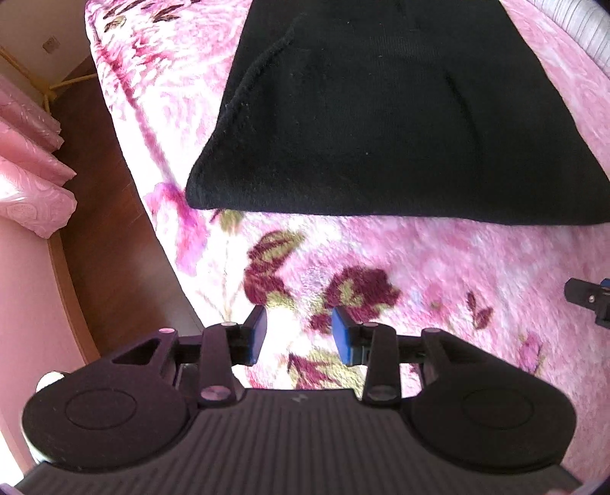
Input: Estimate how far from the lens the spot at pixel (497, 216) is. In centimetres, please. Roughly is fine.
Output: The camera is 18 cm from the spot at pixel (497, 216).
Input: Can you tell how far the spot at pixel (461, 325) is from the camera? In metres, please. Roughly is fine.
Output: The depth is 0.18 m.
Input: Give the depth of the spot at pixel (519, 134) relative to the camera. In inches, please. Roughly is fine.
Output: 8 in, roughly.
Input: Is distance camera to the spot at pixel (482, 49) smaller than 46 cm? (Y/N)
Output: Y.
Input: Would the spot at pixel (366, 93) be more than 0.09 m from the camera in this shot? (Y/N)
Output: Y.
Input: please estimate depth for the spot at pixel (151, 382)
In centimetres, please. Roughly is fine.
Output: Estimated at 6 cm.
